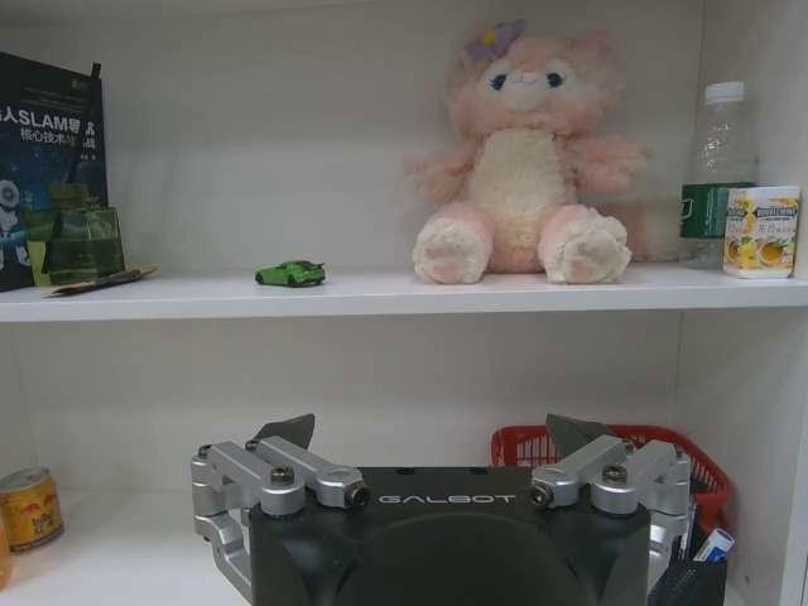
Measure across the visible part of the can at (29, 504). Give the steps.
Actual size ≈ 9.8 cm
Edge pixels: (21, 471), (40, 545)
Size in pixels = √((40 - 21)² + (545 - 471)²) = 76 px
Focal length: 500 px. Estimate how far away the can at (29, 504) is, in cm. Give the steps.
Distance = focal length × actual size / size in pixels = 500 × 9.8 / 76 = 64.5 cm
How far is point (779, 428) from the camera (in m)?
0.457
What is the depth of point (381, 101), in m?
0.627
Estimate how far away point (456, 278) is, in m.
0.466
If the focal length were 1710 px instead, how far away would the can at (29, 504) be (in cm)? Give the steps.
Distance = focal length × actual size / size in pixels = 1710 × 9.8 / 76 = 220.5 cm
